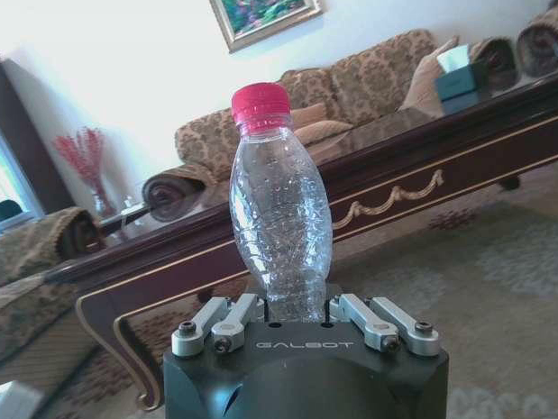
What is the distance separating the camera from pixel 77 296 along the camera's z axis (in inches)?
37.81

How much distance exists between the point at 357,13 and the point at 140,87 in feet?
6.029

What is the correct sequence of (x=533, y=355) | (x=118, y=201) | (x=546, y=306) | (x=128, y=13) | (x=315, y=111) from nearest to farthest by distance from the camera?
(x=533, y=355) → (x=546, y=306) → (x=315, y=111) → (x=128, y=13) → (x=118, y=201)

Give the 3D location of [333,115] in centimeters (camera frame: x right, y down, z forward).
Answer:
(39.4, -68.5, 258.2)

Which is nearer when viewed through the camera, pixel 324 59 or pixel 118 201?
pixel 324 59

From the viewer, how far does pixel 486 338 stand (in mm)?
825

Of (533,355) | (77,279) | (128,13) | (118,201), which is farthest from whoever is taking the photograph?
(118,201)

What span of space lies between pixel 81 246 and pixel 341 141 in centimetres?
133.0

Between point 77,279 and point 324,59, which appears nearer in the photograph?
point 77,279

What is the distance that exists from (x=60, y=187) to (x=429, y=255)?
298.9cm

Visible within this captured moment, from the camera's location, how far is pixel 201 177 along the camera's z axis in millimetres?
2262

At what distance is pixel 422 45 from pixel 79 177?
2952 millimetres

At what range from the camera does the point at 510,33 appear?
8.798 ft

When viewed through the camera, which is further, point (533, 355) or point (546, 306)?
point (546, 306)

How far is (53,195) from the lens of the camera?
9.474 ft

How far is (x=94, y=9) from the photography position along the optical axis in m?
2.772

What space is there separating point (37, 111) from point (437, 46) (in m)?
3.228

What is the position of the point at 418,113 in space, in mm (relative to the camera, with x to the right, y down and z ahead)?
(448, -306, 1132)

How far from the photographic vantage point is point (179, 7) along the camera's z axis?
9.034 ft

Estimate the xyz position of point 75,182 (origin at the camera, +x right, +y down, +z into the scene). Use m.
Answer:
(-1.798, -0.239, 3.079)

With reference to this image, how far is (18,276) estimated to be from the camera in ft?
5.129

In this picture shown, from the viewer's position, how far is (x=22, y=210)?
9.359 feet

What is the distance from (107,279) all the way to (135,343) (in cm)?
21.7
